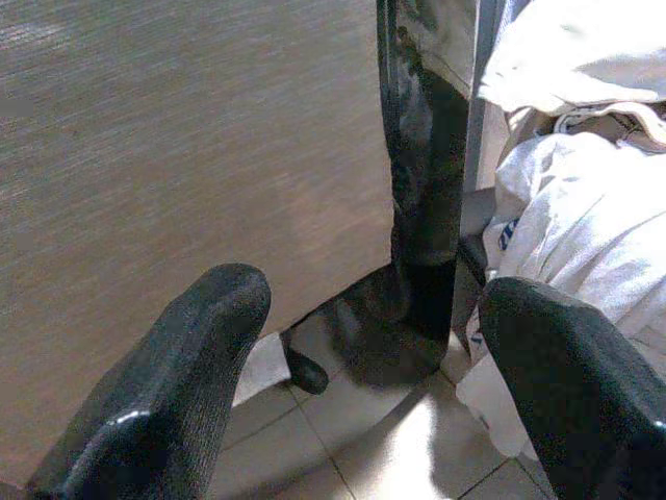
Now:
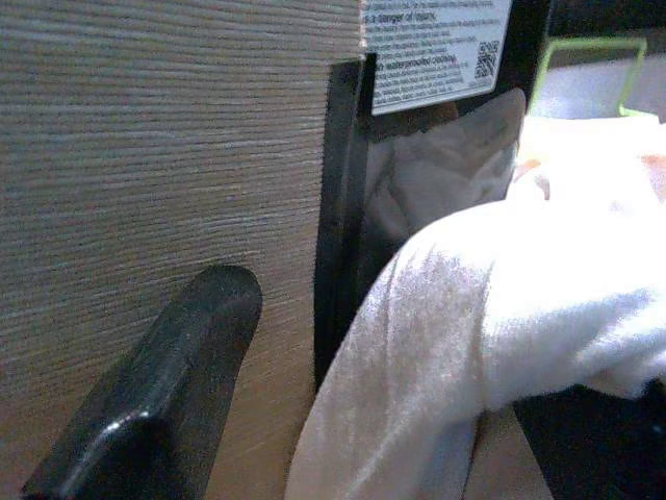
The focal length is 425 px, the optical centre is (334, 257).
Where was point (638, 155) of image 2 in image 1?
out of view
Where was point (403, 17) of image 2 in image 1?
out of view
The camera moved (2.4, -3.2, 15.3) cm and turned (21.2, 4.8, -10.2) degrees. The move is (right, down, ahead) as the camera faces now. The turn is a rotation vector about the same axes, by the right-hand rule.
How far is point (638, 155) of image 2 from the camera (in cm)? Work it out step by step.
Same point in image 1: out of view, so can't triangulate
Depth by eye ~ 22.2 cm
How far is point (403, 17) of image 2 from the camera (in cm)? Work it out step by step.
Same point in image 1: out of view, so can't triangulate
Depth by eye ~ 10.3 cm
